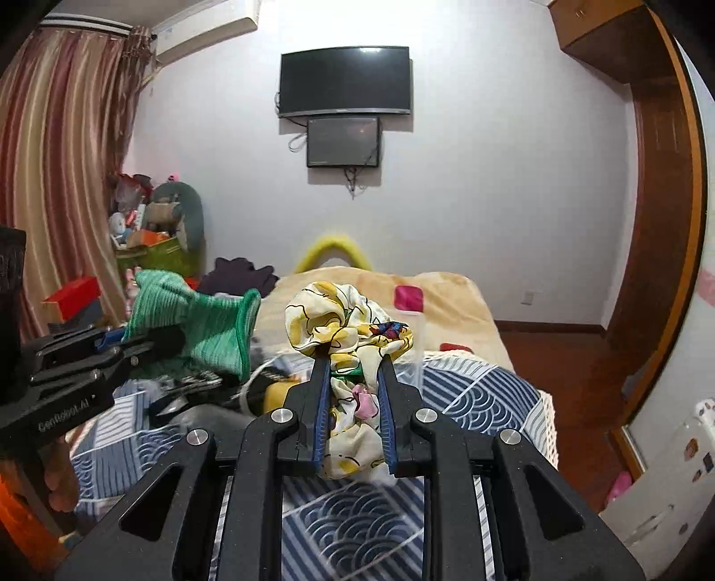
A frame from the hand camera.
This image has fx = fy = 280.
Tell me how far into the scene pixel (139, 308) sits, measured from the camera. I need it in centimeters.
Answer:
13.0 cm.
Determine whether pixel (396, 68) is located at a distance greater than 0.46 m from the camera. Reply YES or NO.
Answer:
YES.
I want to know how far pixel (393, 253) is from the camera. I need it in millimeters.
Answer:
1607 mm.
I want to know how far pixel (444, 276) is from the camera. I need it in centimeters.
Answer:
87.4 cm.
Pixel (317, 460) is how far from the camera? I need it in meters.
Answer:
0.066 m.
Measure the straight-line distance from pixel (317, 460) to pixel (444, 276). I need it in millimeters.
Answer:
877 mm.
